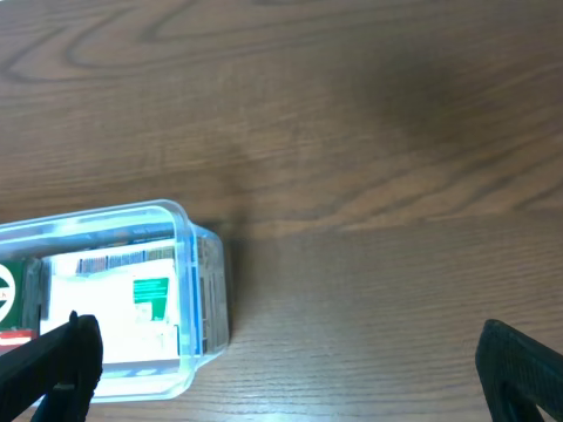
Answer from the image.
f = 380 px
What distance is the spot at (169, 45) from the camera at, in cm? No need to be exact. 41
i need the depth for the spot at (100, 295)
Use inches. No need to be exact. 12
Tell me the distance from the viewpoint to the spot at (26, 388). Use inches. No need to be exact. 3
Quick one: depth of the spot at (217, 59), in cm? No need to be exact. 40
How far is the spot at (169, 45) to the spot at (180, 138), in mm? 111
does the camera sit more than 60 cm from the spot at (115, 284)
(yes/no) no
